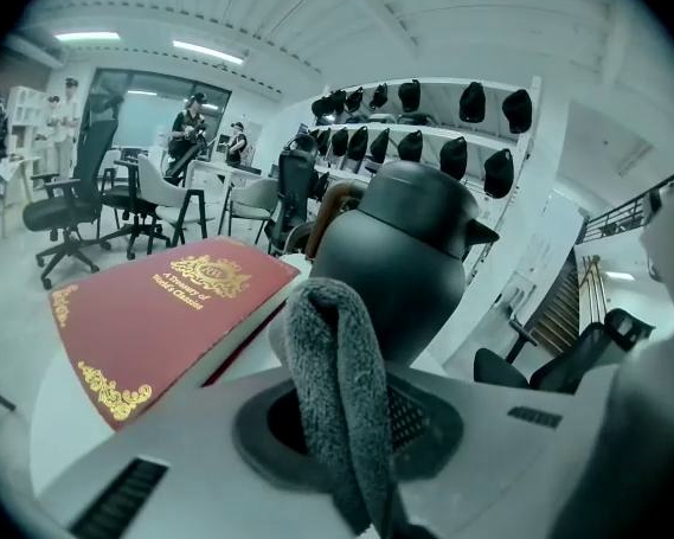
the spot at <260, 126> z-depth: 340.6 centimetres
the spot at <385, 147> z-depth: 102.5 centimetres
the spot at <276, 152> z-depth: 398.1 centimetres
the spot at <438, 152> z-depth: 104.3 centimetres
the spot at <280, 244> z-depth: 130.2 centimetres
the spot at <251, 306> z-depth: 17.2 centimetres
